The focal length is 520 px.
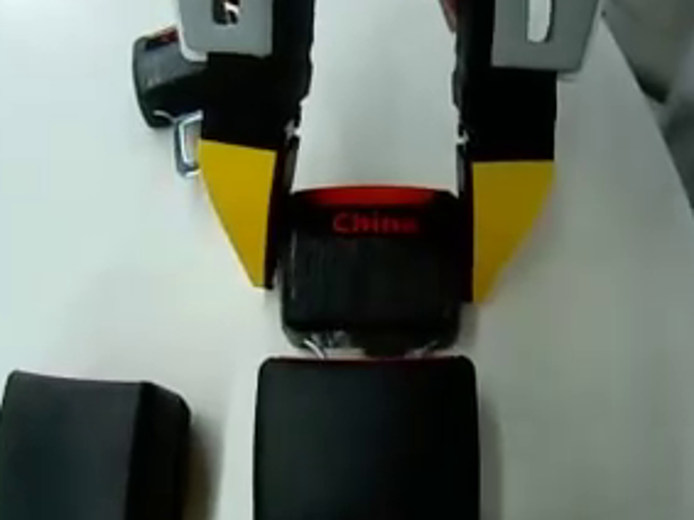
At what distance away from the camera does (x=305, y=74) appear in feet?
0.430

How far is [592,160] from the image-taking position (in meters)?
0.189

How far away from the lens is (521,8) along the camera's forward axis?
10.7 centimetres

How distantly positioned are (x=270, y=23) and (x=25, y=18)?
11.47 inches

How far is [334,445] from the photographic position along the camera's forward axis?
106 millimetres

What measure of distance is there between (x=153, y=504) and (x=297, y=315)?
6.5 cm

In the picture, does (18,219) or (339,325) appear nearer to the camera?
(339,325)

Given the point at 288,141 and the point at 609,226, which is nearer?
the point at 288,141

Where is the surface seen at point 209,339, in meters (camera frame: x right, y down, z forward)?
(-0.044, 0.025, 0.160)

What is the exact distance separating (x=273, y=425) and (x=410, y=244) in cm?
6.3

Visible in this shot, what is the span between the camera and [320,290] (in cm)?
14.3

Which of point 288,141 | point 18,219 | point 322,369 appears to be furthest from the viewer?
point 18,219

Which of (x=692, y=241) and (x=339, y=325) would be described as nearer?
(x=339, y=325)

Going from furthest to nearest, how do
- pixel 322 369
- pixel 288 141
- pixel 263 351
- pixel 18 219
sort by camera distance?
pixel 18 219 > pixel 263 351 > pixel 288 141 > pixel 322 369

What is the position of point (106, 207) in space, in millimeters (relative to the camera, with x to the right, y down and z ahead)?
(-95, -22, 190)

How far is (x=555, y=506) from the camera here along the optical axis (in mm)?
128

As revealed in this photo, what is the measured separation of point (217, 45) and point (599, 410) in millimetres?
149

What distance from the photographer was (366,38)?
0.232 metres

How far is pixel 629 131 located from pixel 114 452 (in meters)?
0.224

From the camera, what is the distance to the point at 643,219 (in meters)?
0.175

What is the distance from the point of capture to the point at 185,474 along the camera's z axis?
138mm

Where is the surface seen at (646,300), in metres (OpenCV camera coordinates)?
(0.103, 0.012, 0.158)
